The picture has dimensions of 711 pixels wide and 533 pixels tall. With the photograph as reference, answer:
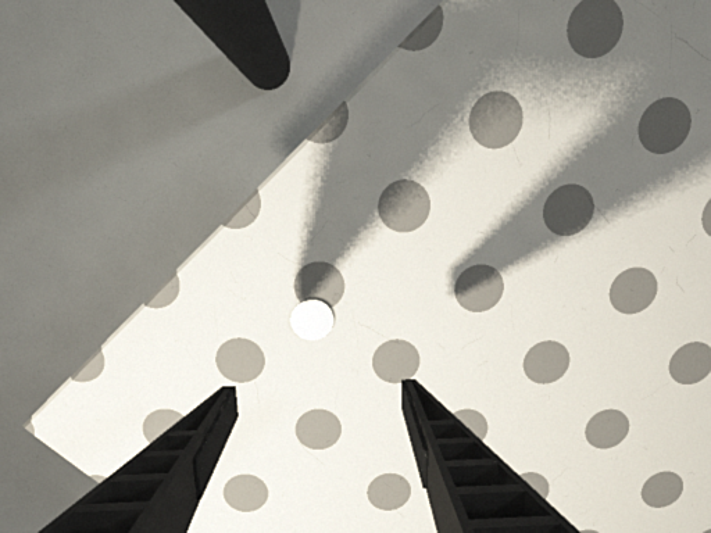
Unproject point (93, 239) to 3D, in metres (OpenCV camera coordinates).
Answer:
(-0.537, -0.056, 0.809)

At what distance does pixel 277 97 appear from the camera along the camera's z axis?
2.502ft

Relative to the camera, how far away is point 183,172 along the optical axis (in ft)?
2.581

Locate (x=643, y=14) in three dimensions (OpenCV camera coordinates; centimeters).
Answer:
(12.3, -10.8, 16.8)

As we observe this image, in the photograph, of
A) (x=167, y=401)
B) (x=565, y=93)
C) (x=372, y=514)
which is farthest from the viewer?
(x=372, y=514)

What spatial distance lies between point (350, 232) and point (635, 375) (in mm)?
167

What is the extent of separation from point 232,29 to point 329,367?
431mm

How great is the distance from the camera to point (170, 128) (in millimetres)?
767

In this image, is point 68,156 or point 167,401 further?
point 68,156

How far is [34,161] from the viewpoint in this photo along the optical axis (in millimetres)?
771

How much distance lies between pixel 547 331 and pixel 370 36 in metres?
0.722

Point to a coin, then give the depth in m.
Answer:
[311, 319], 0.191 m

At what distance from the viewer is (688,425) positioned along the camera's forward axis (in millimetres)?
215

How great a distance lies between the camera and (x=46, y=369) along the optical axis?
0.867 m

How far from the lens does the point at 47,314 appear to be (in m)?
0.840

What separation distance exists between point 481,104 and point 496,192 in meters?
0.039

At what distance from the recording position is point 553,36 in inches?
6.65

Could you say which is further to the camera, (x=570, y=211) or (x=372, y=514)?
(x=372, y=514)
